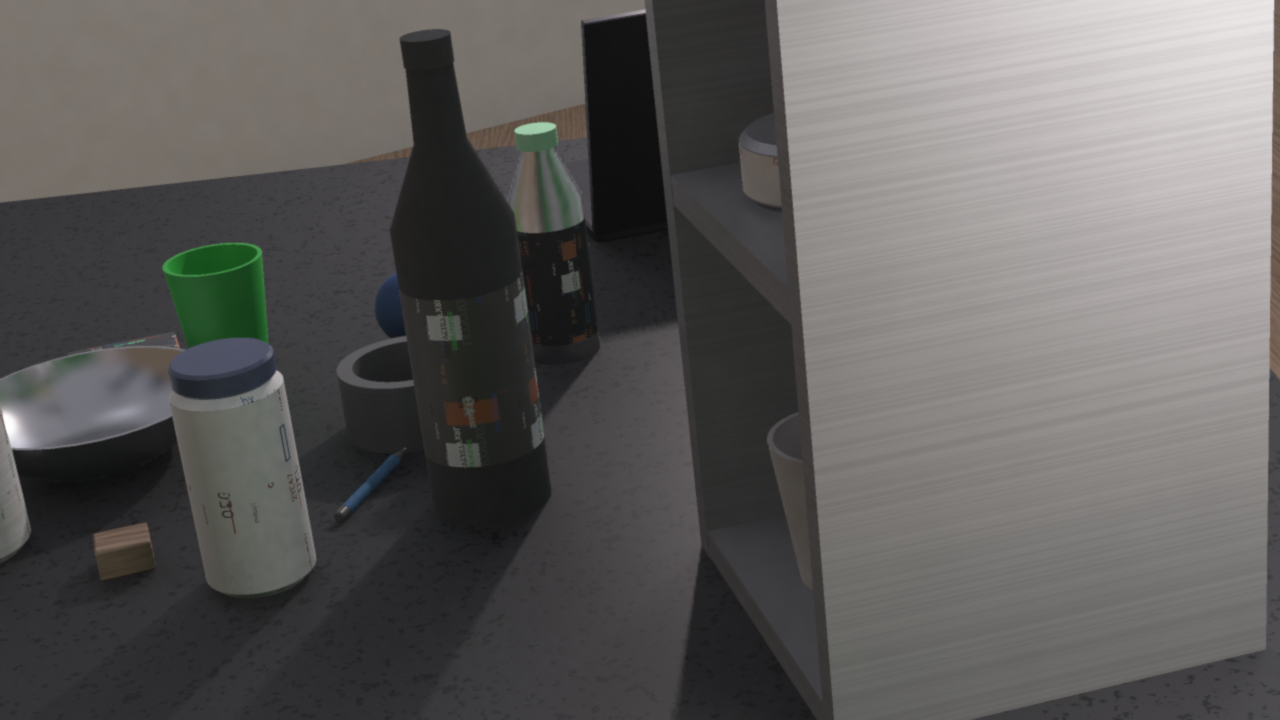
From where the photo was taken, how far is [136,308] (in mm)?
1717

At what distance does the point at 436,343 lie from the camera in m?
1.220

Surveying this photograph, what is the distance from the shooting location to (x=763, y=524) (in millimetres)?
1186

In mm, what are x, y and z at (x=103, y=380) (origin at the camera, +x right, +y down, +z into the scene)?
(-393, 15, 1489)

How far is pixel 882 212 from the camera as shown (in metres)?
0.899

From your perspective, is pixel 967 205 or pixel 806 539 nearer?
pixel 967 205

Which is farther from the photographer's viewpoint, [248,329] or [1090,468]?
[248,329]

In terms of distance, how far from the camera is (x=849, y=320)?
2.995ft

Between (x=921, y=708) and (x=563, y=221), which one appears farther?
(x=563, y=221)

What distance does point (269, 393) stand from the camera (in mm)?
1167

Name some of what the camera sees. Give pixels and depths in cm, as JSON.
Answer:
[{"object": "jar", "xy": [241, 467], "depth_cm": 116.7}, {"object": "pen", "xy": [368, 487], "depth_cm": 131.8}]

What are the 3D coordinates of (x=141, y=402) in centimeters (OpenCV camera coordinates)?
(-36.2, 3.1, 147.8)

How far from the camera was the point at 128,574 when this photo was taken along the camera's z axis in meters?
1.249

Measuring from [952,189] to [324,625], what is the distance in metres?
0.471

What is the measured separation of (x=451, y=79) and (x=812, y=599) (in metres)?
0.368

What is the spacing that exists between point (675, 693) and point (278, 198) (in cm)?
104.7

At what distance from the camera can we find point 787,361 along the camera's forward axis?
3.809ft

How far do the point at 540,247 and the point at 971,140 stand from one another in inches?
23.92
